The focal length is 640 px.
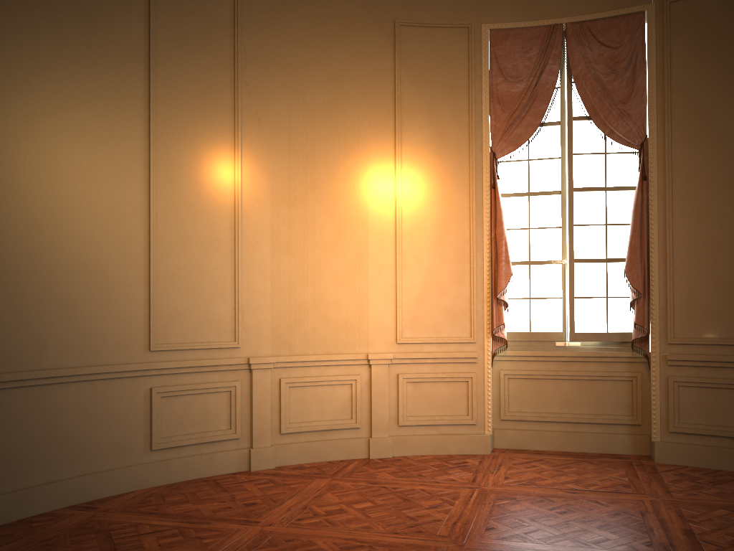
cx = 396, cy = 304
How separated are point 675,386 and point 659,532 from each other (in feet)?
6.13

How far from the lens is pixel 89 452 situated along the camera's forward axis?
4.24m

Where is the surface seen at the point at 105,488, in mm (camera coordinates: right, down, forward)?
(-1962, 1233, 4280)

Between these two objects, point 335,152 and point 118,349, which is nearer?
point 118,349

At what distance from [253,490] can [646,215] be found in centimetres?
374

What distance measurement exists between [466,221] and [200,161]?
7.44 feet

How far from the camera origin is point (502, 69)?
5.54 meters

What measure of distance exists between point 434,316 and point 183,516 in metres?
2.62

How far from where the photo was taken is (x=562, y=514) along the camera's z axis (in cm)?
387

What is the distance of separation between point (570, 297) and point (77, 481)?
403 cm

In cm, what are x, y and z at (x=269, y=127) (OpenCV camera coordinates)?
(-103, -144, 516)

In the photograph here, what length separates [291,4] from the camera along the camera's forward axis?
5266 mm

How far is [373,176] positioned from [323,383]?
181cm

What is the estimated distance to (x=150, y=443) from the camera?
15.0 feet

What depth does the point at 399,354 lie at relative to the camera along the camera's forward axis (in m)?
5.46

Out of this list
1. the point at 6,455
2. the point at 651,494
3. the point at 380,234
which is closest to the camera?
the point at 6,455

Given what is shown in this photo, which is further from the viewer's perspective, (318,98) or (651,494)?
(318,98)

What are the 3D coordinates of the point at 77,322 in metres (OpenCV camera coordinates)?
(-2.10, 0.12, 4.19)

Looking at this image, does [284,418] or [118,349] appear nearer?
[118,349]

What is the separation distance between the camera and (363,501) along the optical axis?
415 cm

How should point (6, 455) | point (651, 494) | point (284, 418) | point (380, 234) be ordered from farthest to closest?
point (380, 234) → point (284, 418) → point (651, 494) → point (6, 455)

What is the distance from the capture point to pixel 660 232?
17.0 ft

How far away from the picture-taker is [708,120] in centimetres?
502
